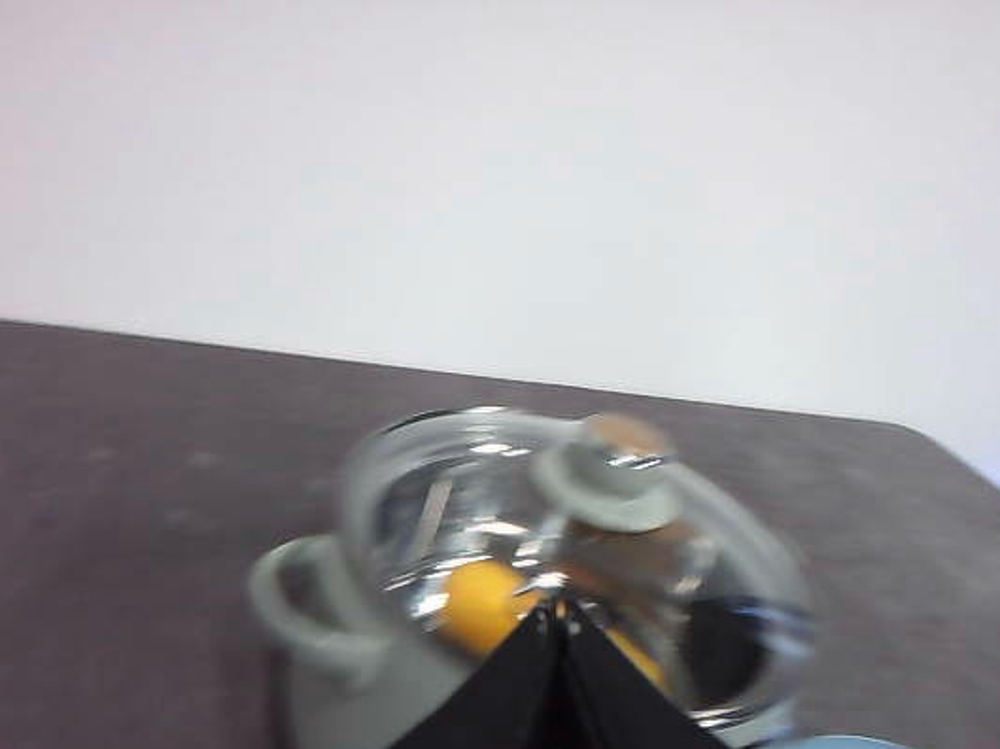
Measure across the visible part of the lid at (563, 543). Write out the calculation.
Actual size ≈ 23.6 cm
Edges: (341, 486), (808, 606)
Size in the image = √((808 − 341)² + (606 − 486)²) = 482 px
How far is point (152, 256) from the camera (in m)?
0.737
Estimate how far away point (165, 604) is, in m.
0.483
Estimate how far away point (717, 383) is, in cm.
105.9
